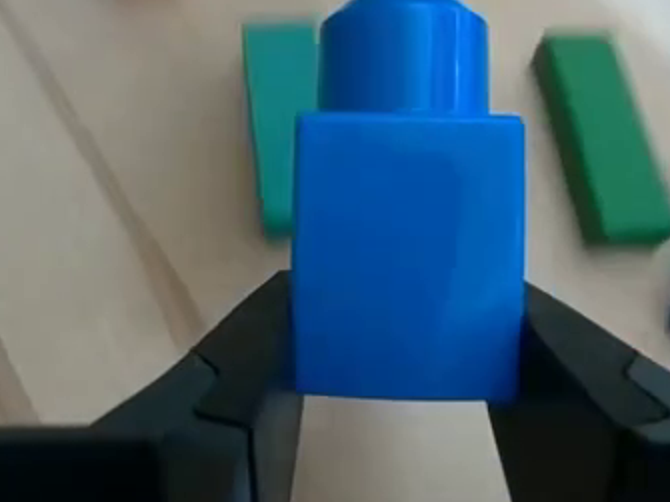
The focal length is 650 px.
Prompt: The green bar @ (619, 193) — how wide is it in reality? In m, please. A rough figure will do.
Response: 0.03 m

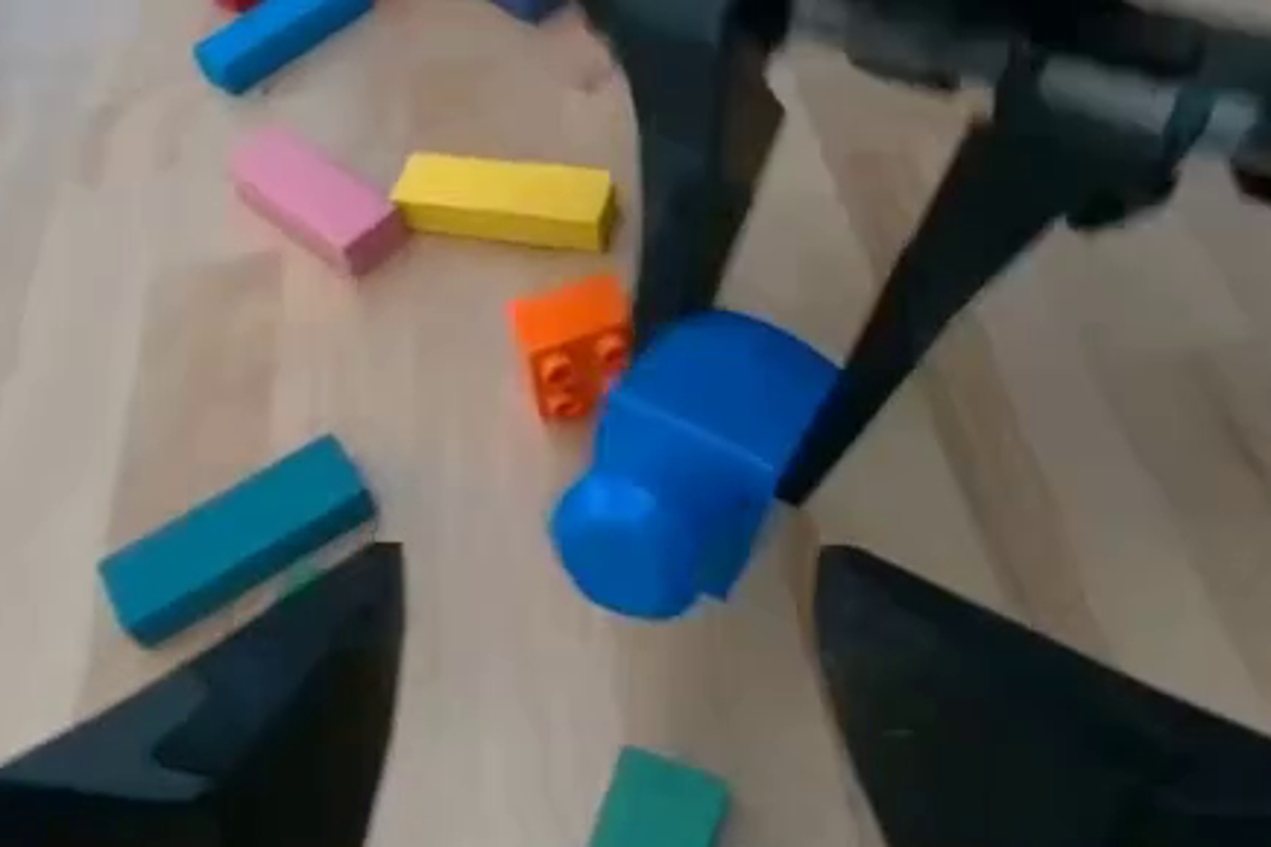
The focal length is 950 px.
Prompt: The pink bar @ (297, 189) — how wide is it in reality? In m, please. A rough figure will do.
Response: 0.03 m

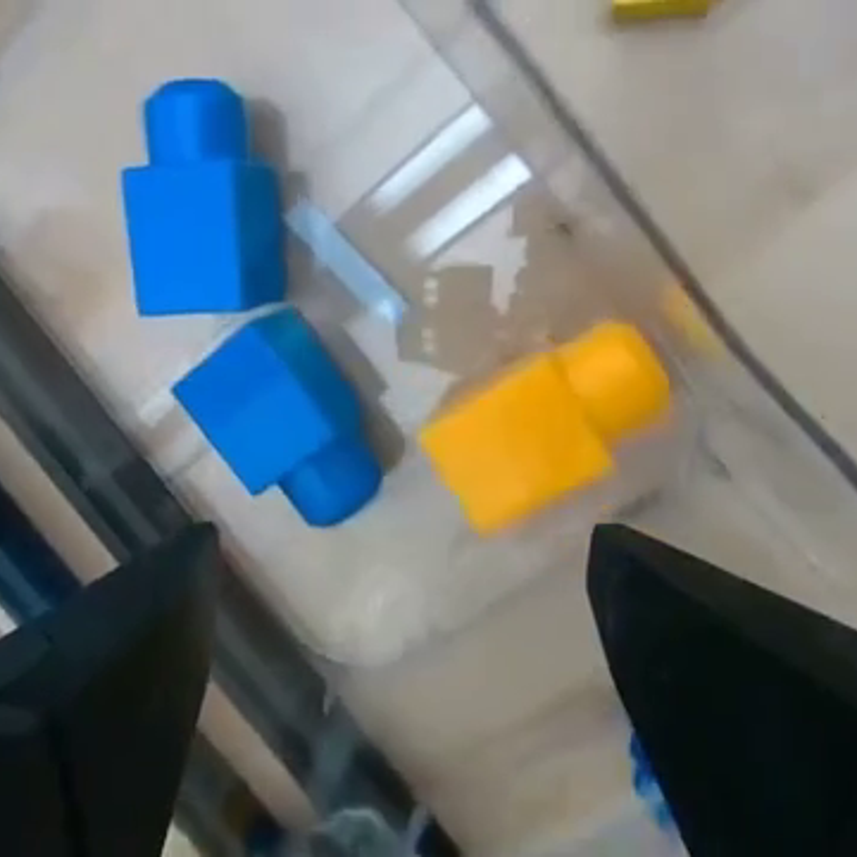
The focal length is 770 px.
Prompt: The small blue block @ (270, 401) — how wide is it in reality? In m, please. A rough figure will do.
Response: 0.04 m

